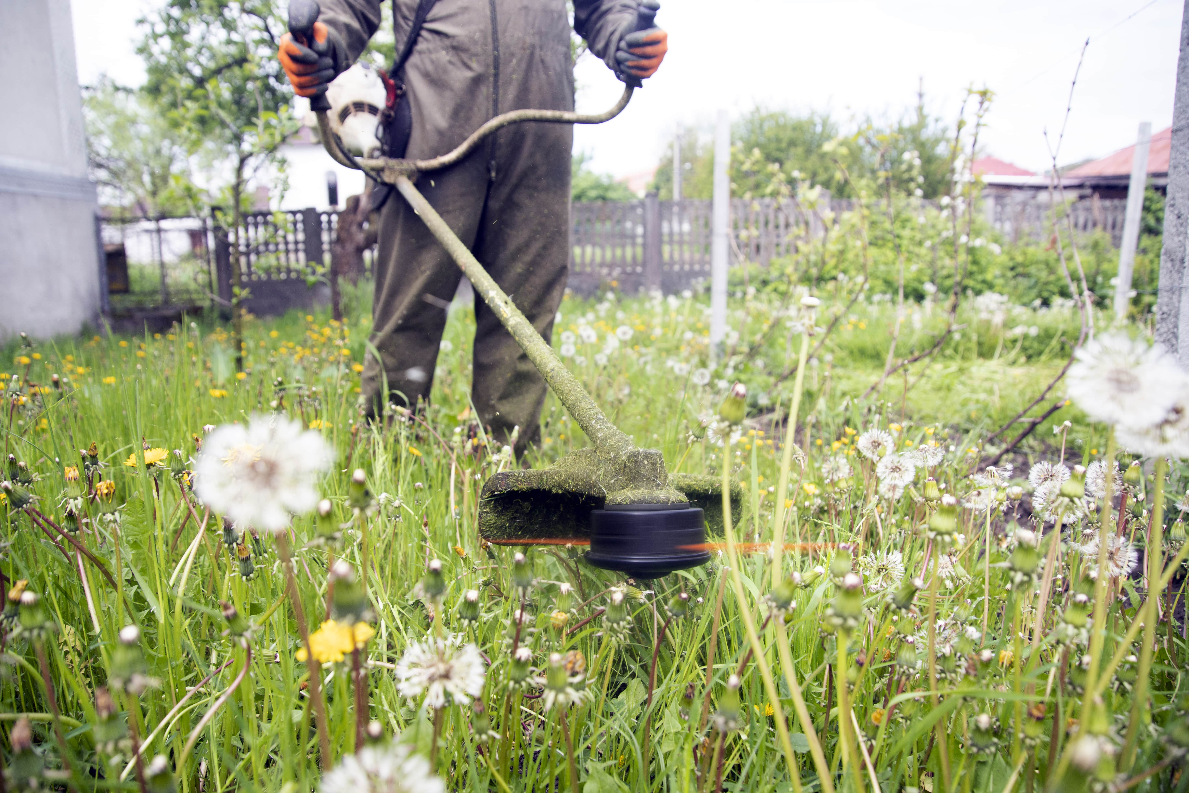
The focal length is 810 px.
The range from the camera to the dandelion stem at (x=1150, y=614) is 0.61 metres.
The distance separating the dandelion stem at (x=1150, y=614) and the trouser leg at (x=521, y=271) is roughly 1.31 metres.
From point (x=537, y=151) to the orange and black glove at (x=313, y=61) it is 0.46 metres.
When the trouser leg at (x=521, y=271) and the orange and black glove at (x=313, y=61) are compared by camera distance, the farther is the trouser leg.
